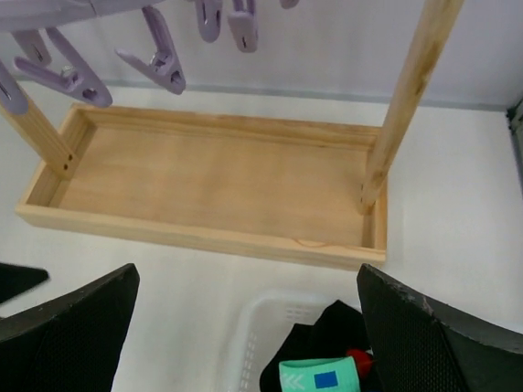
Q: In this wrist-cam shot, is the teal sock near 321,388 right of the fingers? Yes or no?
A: Yes
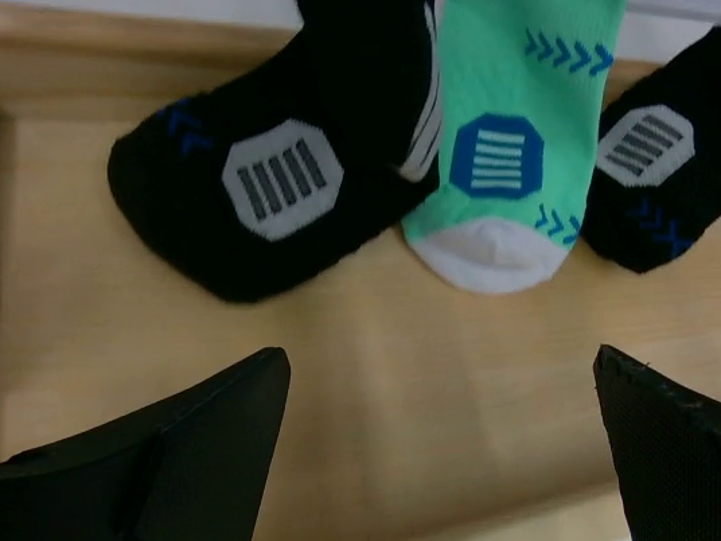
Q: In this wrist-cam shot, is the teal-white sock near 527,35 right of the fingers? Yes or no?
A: Yes
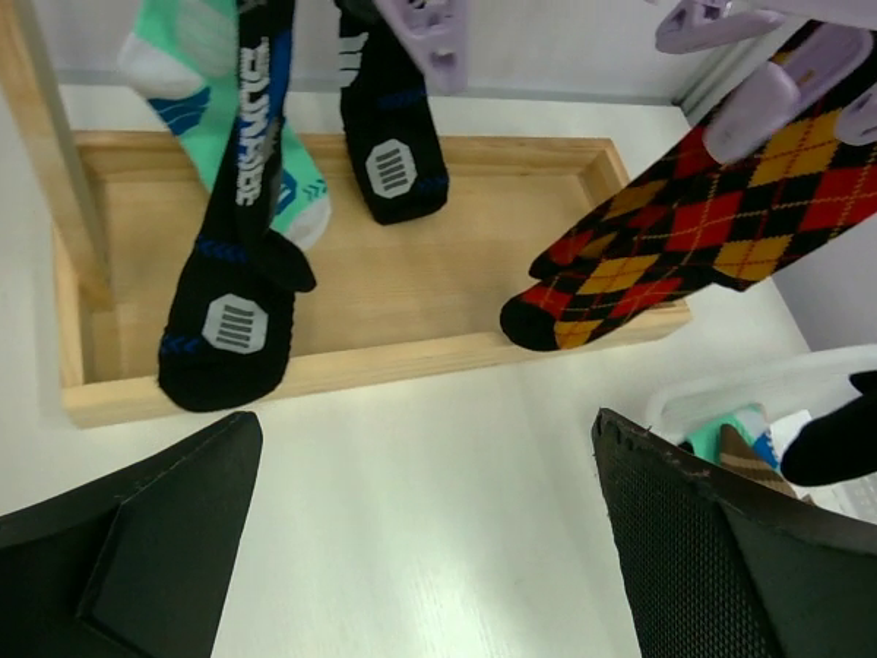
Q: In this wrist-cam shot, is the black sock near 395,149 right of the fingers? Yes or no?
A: No
